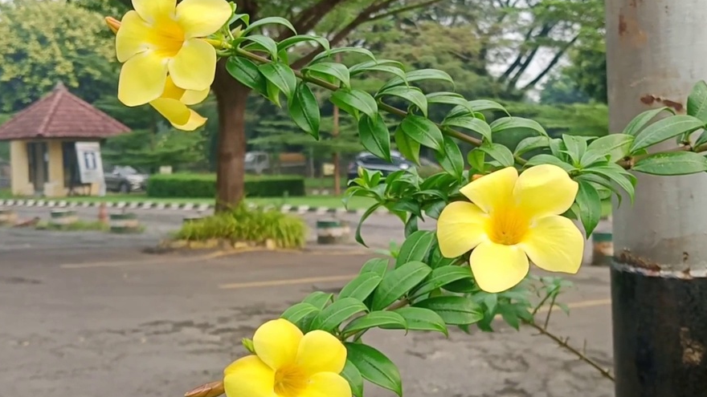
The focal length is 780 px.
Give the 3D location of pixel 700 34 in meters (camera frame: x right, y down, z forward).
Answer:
(0.36, -0.17, 0.79)

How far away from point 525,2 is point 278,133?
6.28 meters

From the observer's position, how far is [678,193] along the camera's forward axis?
812 mm

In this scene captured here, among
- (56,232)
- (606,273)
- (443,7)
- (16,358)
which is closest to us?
(16,358)

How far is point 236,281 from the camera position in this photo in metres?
6.43

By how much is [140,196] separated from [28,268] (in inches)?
596

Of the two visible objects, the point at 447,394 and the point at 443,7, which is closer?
the point at 447,394

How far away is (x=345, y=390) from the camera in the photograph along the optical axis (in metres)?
0.51

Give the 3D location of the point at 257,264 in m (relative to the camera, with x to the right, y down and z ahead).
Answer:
(-0.91, 0.63, 7.48)

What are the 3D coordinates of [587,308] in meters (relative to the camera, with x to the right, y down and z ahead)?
(1.54, 0.72, 5.05)

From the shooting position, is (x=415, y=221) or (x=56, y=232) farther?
(x=56, y=232)

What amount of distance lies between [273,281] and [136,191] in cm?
1905

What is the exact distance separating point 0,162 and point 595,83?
63.2 feet

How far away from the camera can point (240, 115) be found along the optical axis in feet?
27.9

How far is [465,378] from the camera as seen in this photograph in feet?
11.5

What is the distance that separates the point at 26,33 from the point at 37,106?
3.96 m

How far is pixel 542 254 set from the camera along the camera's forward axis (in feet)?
1.72

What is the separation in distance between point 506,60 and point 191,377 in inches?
580

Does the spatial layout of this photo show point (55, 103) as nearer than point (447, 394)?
No

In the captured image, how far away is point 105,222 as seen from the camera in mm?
13075

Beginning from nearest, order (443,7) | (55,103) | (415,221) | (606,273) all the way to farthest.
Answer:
1. (415,221)
2. (606,273)
3. (443,7)
4. (55,103)

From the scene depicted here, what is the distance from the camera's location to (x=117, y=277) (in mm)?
6863

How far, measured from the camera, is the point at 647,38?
0.81 meters
